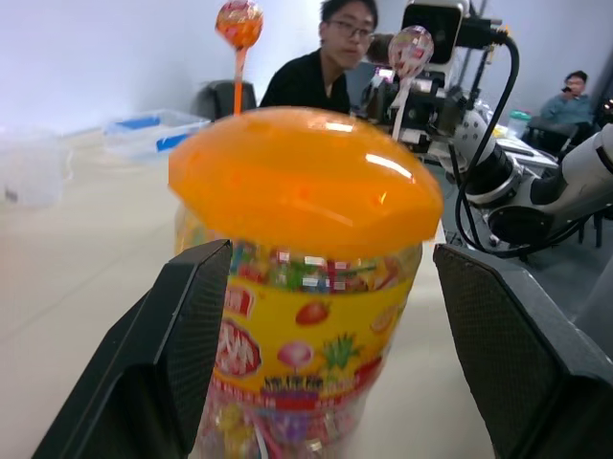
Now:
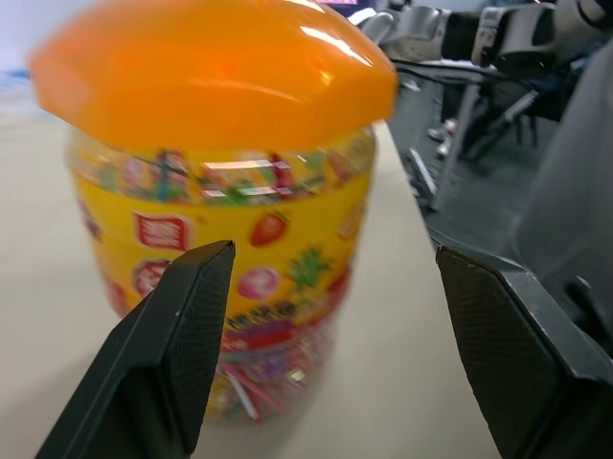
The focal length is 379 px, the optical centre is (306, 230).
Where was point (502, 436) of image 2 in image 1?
on the gripper
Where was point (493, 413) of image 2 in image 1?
on the gripper
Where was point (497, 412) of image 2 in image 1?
on the gripper
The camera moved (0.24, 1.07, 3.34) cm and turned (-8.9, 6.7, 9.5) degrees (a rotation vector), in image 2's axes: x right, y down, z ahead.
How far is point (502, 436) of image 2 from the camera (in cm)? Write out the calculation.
Match in image 1: it moves with the camera, so can't triangulate
Depth ≈ 7.0 cm
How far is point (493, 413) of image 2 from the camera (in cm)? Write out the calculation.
Match in image 1: it moves with the camera, so can't triangulate
Depth ≈ 7.3 cm
